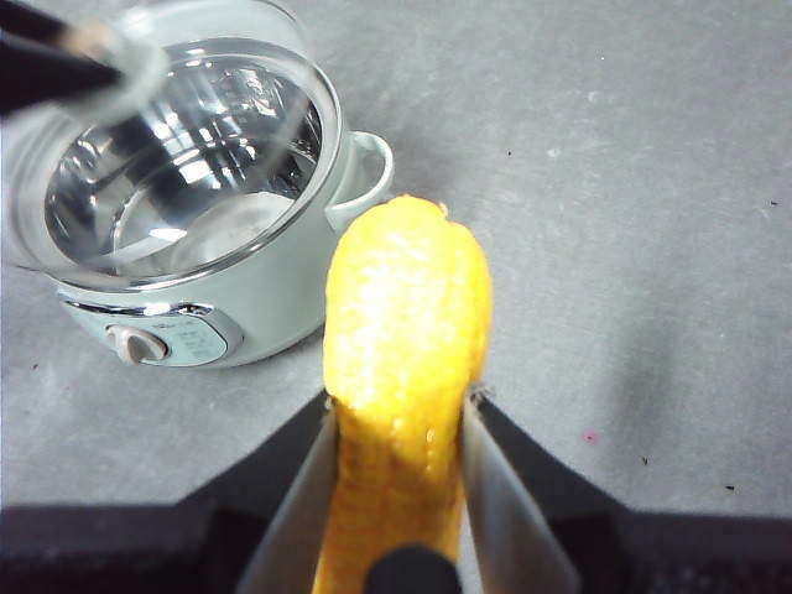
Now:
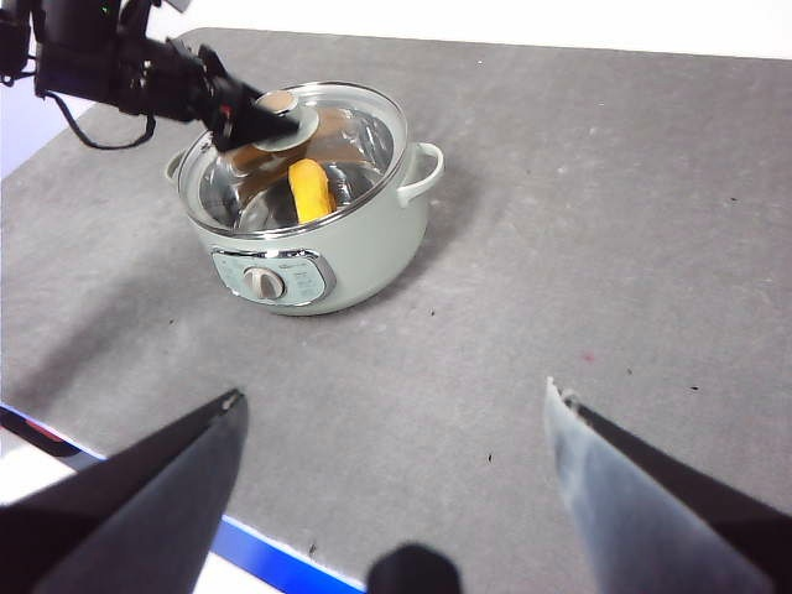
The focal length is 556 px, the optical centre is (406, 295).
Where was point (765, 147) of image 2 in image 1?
out of view
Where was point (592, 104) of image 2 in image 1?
[590, 58]
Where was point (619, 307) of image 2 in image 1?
[629, 361]
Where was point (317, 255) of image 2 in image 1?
[210, 309]
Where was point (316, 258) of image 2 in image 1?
[208, 312]
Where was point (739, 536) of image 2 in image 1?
on the gripper
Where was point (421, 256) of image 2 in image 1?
hidden
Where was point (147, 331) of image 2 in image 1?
[3, 379]
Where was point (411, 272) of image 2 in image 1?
hidden
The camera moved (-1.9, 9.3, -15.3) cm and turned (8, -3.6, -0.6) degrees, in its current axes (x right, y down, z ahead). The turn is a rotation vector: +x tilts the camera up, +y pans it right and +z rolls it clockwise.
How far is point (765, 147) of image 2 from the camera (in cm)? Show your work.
Same point in image 1: out of view, so can't triangulate
Depth by eye ≈ 62.8 cm
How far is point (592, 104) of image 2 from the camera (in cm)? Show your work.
Same point in image 1: (590, 58)
Lens distortion: small
Corrected for the turn = (590, 58) rotated by (-8, 3.6, 0.6) degrees = (622, 143)
Shift in y = 143 − 104 = 39 px
Pixels from centre = 143 − 295 = -152 px
Depth = (focal length × move down − pixels from centre × move ahead) ÷ shift = (556 × 9.3 − (-152) × (-15.3)) ÷ 39 = (5170.8 − 2325.6) ÷ 39 = 2845.2 ÷ 39 = 73.0 cm
